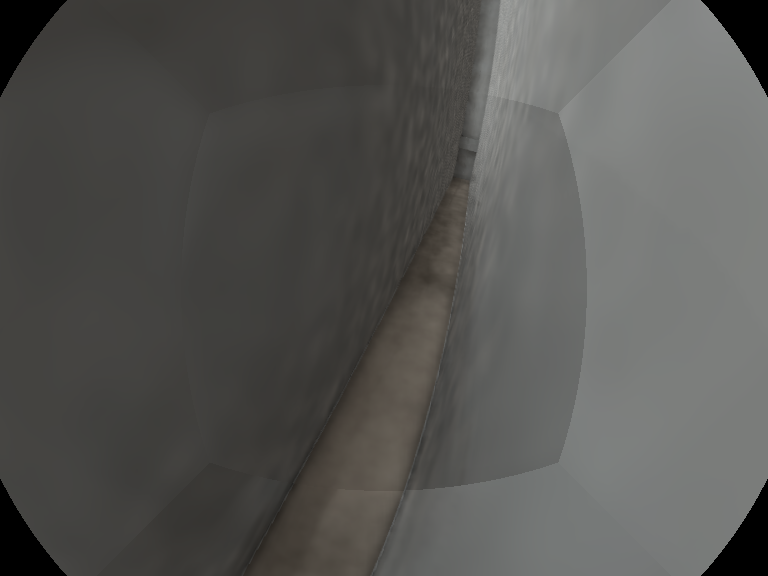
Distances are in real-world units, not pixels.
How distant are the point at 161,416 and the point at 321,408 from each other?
355 millimetres

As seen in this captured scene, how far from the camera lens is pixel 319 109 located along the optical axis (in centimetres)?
18.1

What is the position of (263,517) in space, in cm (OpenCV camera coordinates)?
(-19.2, 36.5, 26.3)

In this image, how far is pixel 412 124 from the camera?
470 millimetres

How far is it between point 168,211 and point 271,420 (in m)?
0.253

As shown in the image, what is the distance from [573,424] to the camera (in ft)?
0.233

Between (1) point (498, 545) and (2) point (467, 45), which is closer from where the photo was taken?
(1) point (498, 545)

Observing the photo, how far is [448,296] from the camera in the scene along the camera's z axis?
2.861ft

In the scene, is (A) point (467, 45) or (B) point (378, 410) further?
(A) point (467, 45)

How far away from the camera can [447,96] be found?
31.85 inches

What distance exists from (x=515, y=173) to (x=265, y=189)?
12.50 inches

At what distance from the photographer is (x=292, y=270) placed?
23.2 centimetres

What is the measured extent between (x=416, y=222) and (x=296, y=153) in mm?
757

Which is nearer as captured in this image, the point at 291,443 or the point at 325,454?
the point at 291,443

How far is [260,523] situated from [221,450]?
24.8 cm

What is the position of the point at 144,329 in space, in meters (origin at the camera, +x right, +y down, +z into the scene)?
(-0.126, 0.022, 0.093)

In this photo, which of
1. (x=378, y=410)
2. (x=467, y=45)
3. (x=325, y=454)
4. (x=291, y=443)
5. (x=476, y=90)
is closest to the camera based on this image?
(x=291, y=443)

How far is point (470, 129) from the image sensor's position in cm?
227.5

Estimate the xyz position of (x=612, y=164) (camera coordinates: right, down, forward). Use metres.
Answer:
(0.107, -0.058, 0.077)

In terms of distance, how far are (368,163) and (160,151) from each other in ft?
0.931

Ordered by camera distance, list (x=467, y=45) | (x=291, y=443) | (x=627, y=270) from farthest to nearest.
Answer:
(x=467, y=45) → (x=291, y=443) → (x=627, y=270)

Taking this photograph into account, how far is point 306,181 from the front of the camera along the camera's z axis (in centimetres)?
20.7

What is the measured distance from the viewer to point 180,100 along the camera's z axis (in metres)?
0.072
